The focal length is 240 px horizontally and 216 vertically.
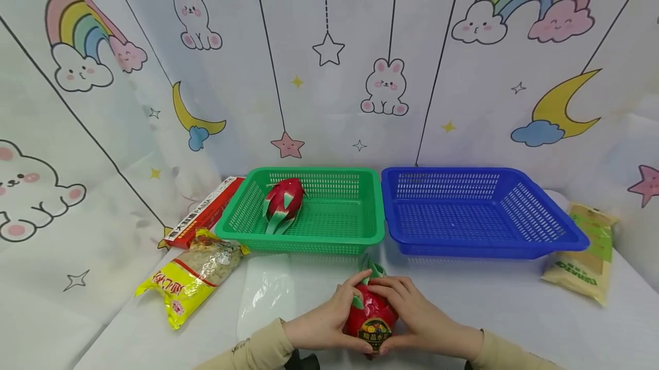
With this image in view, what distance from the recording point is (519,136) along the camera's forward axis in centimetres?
59.8

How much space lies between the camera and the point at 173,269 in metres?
0.478

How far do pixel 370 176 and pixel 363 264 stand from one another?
24.2 cm

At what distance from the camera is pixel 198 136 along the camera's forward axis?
694 millimetres

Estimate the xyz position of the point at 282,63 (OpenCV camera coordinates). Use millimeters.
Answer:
(-103, -311, 557)

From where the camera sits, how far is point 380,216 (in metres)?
0.500

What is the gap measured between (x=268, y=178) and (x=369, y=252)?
1.142ft

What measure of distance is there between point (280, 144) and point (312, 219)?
0.882ft

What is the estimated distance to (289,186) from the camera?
0.613 meters

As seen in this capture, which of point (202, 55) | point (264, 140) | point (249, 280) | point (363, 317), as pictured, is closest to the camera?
point (363, 317)

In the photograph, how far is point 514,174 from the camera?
23.59 inches

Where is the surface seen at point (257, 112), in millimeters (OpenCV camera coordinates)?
(-191, -220, 657)

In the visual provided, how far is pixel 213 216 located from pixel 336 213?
1.063 ft

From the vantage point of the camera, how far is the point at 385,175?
61.5 centimetres

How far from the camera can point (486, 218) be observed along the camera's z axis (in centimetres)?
61.0

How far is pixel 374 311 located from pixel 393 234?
0.159m

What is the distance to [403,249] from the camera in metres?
0.549

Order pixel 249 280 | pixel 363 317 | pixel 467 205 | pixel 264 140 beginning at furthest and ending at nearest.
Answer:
pixel 264 140, pixel 467 205, pixel 249 280, pixel 363 317

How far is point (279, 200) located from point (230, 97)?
0.335m

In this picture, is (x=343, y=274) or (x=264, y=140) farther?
(x=264, y=140)

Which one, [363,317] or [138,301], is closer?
[363,317]

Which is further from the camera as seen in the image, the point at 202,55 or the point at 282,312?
the point at 202,55

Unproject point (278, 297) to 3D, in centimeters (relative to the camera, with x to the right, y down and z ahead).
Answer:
(-9.6, 24.5, 47.4)
